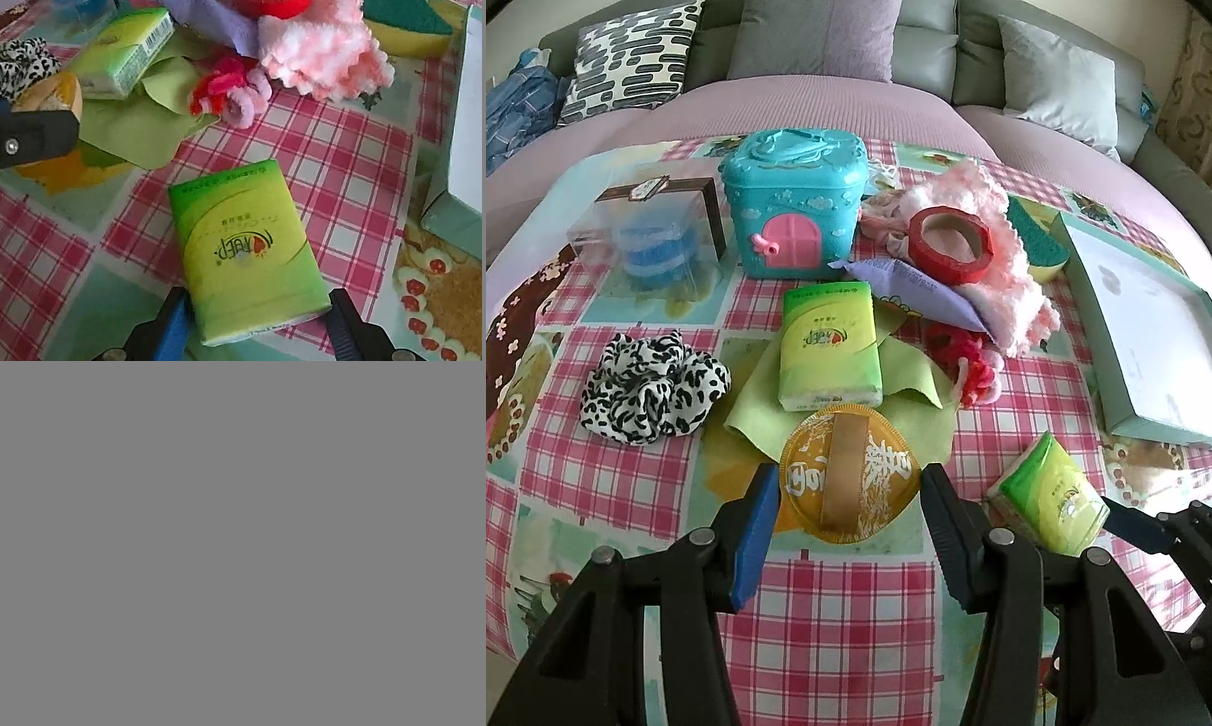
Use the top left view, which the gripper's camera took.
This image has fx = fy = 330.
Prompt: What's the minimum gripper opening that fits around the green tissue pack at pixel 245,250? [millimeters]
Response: 45 millimeters.

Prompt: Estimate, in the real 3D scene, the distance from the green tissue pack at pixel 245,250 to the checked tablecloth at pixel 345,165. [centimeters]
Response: 7.3 centimeters.

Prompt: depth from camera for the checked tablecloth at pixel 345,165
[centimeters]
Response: 15.4 centimeters.

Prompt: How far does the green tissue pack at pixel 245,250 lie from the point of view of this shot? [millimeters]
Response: 111 millimeters.

